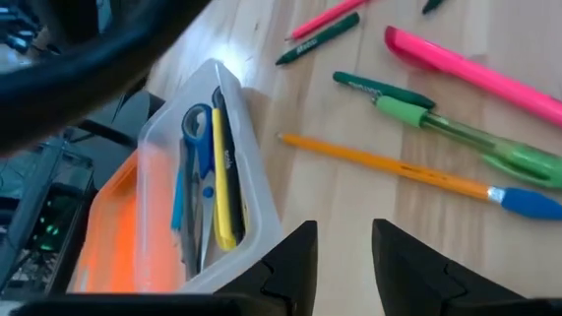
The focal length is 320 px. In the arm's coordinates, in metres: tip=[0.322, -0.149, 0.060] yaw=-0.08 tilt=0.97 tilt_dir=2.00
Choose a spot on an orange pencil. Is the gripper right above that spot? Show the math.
Orange pencil: pixel (519, 201)
Spot straight below the gripper: (418, 268)
Offset right in the image: about 0.051 m
Offset up in the image: about 0.021 m
Image right, in the arm's axes = (cos(yaw), sin(yaw)) = (cos(-0.08), sin(-0.08)) = (0.997, -0.080)
Image up, in the arm's axes = (-sin(yaw), cos(yaw)) = (0.080, 0.997)
Move = offset right * image right + offset up * image up = 0.051 * (0.997, -0.080) + 0.021 * (0.080, 0.997) = (0.053, 0.017) m
Goal = tip + move = (0.322, -0.149) + (0.053, 0.017) = (0.375, -0.132) m
Distance to move = sqrt(0.053^2 + 0.017^2) = 0.056 m
Lined up (within 0.02 m)? 0.056 >= 0.02, so no
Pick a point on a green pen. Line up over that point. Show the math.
Green pen: pixel (536, 166)
Spot straight below the gripper: (418, 268)
Offset right in the image: about 0.061 m
Offset up in the image: about 0.034 m
Image right, in the arm's axes = (cos(yaw), sin(yaw)) = (cos(-0.08), sin(-0.08)) = (0.997, -0.080)
Image up, in the arm's axes = (-sin(yaw), cos(yaw)) = (0.080, 0.997)
Move = offset right * image right + offset up * image up = 0.061 * (0.997, -0.080) + 0.034 * (0.080, 0.997) = (0.064, 0.029) m
Goal = tip + move = (0.322, -0.149) + (0.064, 0.029) = (0.386, -0.120) m
Distance to move = sqrt(0.064^2 + 0.029^2) = 0.070 m
Lined up already (within 0.02 m)? 0.070 >= 0.02, so no
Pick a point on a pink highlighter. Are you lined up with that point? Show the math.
Pink highlighter: pixel (414, 49)
Spot straight below the gripper: (418, 268)
Offset right in the image: about 0.022 m
Offset up in the image: about 0.128 m
Image right, in the arm's axes = (cos(yaw), sin(yaw)) = (cos(-0.08), sin(-0.08)) = (0.997, -0.080)
Image up, in the arm's axes = (-sin(yaw), cos(yaw)) = (0.080, 0.997)
Move = offset right * image right + offset up * image up = 0.022 * (0.997, -0.080) + 0.128 * (0.080, 0.997) = (0.032, 0.126) m
Goal = tip + move = (0.322, -0.149) + (0.032, 0.126) = (0.354, -0.023) m
Distance to move = sqrt(0.032^2 + 0.126^2) = 0.130 m
Lined up (within 0.02 m)? 0.130 >= 0.02, so no
